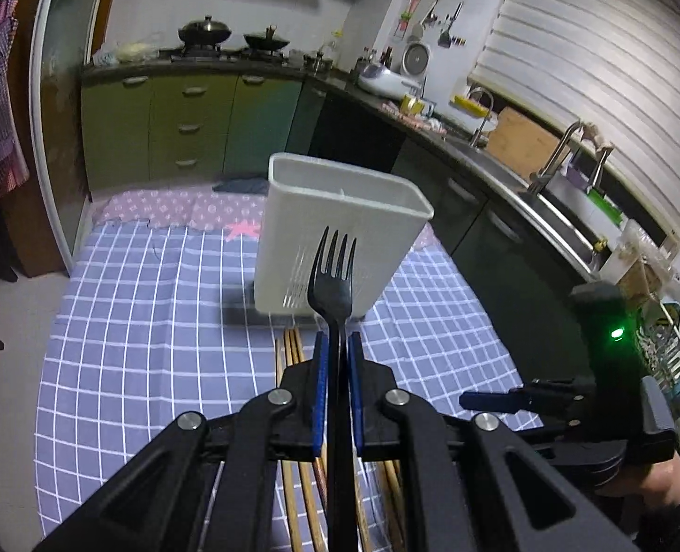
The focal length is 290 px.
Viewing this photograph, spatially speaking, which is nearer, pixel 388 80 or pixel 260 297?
pixel 260 297

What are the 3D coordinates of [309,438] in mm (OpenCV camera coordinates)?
(-8, 43, 68)

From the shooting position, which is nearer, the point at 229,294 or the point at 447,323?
the point at 229,294

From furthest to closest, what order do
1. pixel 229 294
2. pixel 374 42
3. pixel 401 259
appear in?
pixel 374 42 > pixel 229 294 > pixel 401 259

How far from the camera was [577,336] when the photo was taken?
0.591 m

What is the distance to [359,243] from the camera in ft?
0.827

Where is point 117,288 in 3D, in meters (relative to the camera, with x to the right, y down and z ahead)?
(-0.255, 0.015, 0.258)

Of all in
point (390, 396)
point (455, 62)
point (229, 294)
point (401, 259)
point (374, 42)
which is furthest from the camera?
point (374, 42)

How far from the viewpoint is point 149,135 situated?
1181mm

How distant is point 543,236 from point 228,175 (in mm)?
1745

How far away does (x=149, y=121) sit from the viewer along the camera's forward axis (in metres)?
1.120

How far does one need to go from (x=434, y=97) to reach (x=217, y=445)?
70.51 inches

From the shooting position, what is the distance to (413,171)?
0.991 meters

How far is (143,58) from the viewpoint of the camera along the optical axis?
38.08 inches

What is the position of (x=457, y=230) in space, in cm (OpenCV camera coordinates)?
(38.9, -15.0, 89.2)

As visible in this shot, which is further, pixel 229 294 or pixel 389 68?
pixel 389 68

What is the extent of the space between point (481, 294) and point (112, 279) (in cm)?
93.9

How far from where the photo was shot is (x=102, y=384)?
0.610 ft

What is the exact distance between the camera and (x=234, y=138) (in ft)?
4.941

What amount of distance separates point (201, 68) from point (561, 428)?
1.712 meters

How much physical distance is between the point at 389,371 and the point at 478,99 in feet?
5.603

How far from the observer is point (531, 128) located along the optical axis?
100.9 centimetres

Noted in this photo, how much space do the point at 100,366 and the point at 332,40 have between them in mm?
2407
